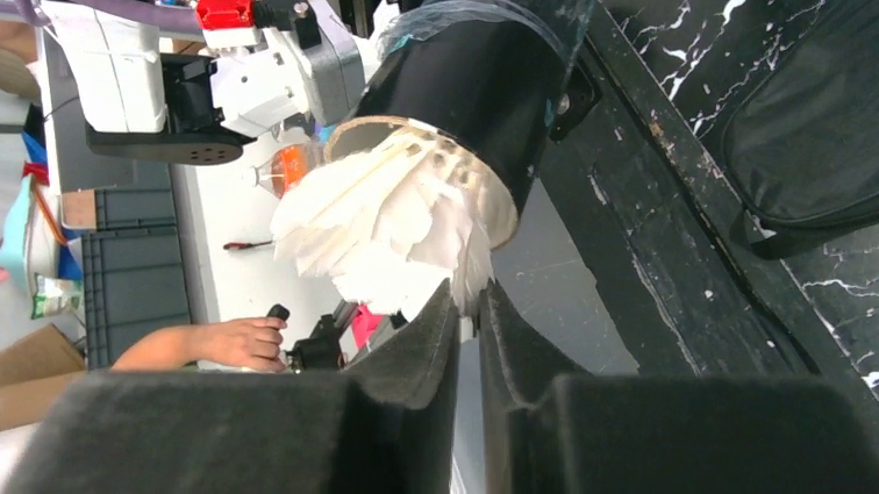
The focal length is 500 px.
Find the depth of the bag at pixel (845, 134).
28.1 centimeters
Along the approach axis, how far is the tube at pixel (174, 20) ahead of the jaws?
9.9 centimeters
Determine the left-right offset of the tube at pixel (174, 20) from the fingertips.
11.3 centimeters left
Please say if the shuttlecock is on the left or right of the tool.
left
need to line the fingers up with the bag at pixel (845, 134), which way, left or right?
right
